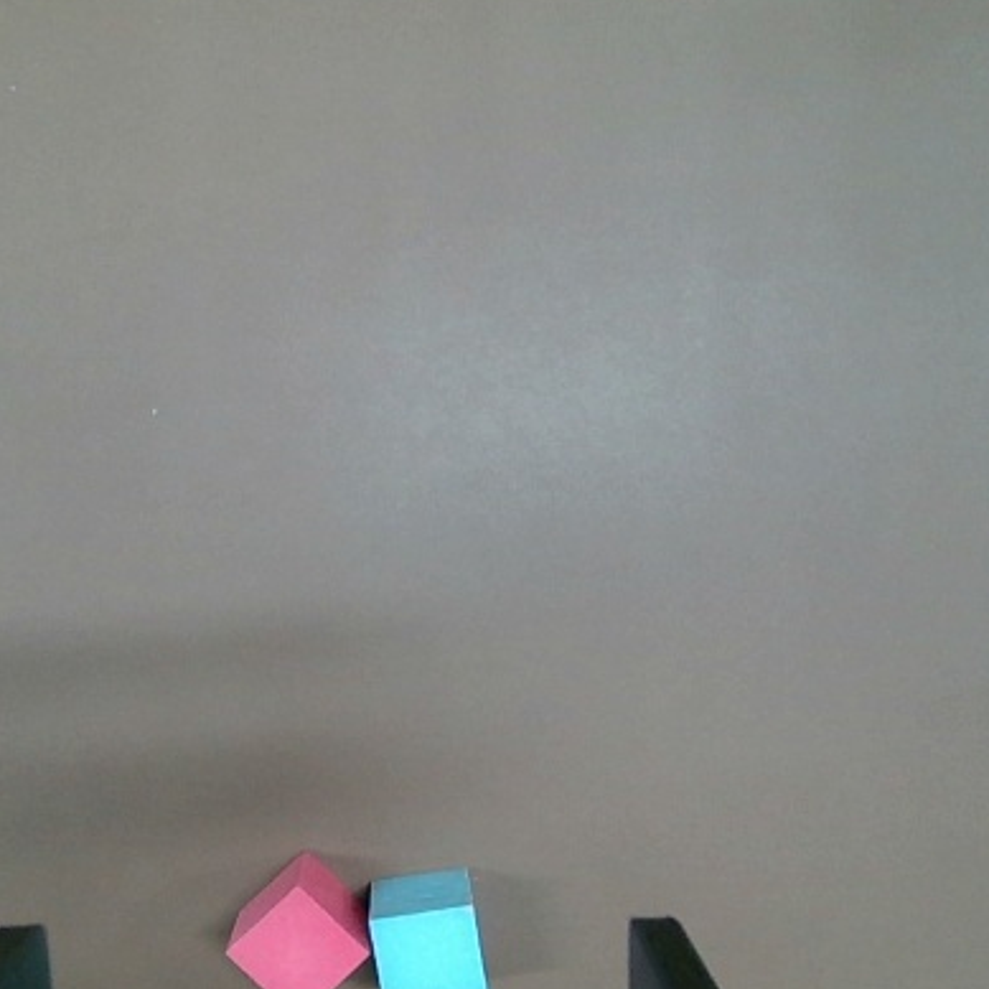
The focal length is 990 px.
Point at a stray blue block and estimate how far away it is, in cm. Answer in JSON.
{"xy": [420, 913], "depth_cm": 56.9}
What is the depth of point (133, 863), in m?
0.62
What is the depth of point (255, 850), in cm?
61.8
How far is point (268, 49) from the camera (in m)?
0.57
